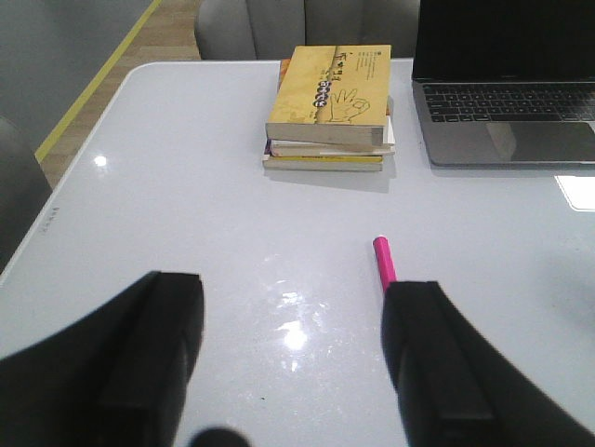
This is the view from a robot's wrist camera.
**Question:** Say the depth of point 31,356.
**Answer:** approximately 7.4 cm

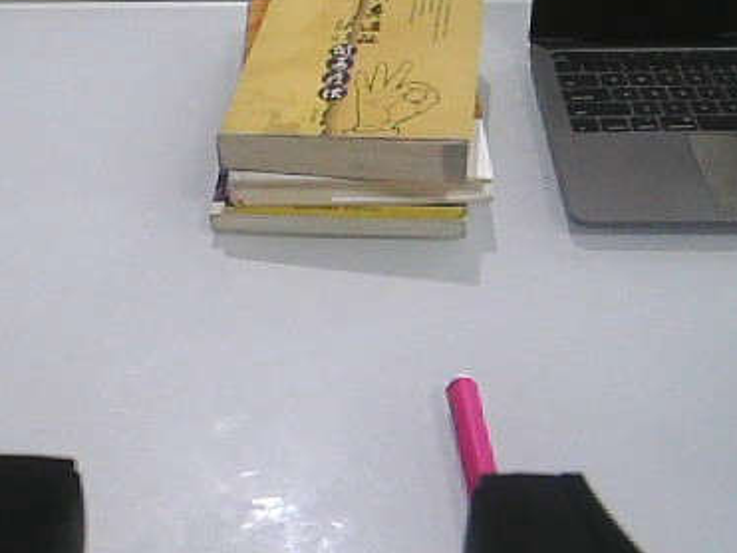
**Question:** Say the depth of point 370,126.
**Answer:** approximately 55.8 cm

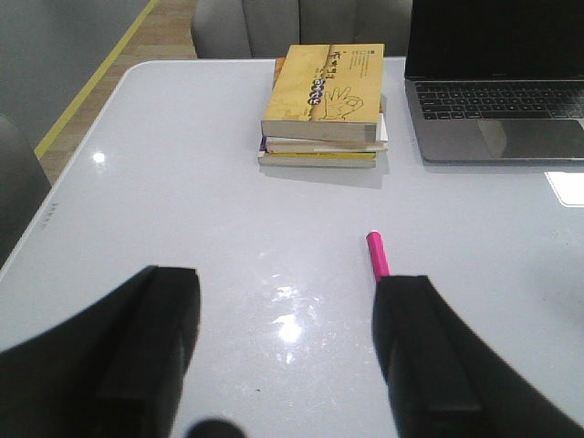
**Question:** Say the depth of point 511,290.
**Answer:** approximately 44.1 cm

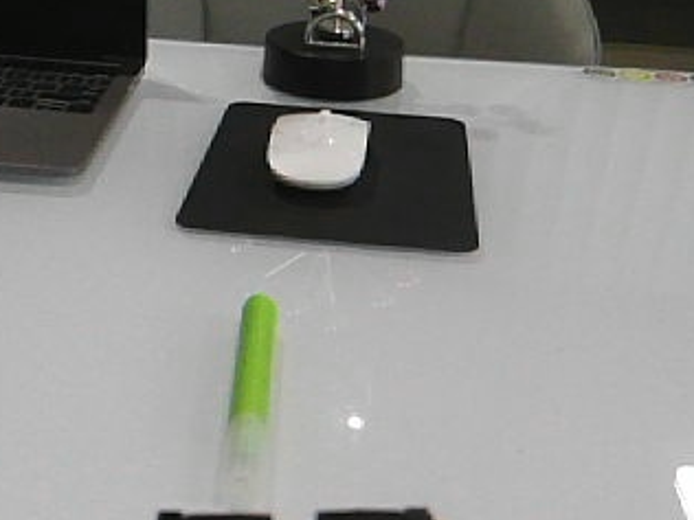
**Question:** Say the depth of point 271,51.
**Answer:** approximately 79.2 cm

